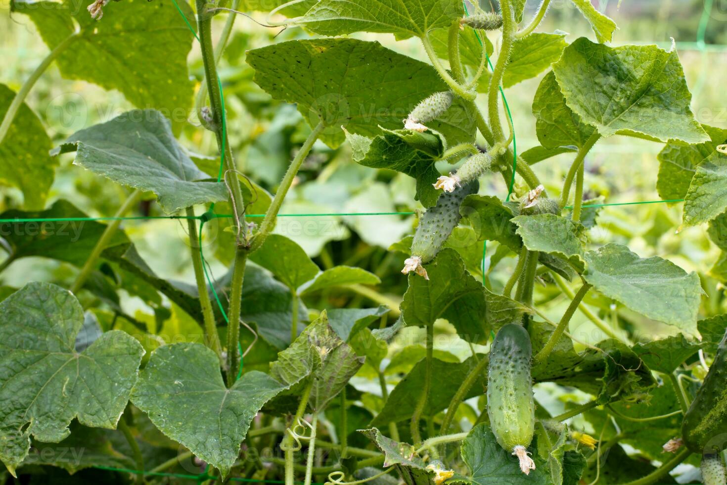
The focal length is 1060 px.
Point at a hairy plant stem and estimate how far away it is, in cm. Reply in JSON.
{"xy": [203, 289], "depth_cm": 84.9}
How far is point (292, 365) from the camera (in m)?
0.759
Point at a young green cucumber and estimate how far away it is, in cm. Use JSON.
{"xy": [512, 393], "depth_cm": 68.0}
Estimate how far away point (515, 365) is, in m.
0.692
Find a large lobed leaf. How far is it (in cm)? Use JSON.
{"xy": [344, 83], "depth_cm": 79.2}
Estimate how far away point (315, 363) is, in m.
0.752
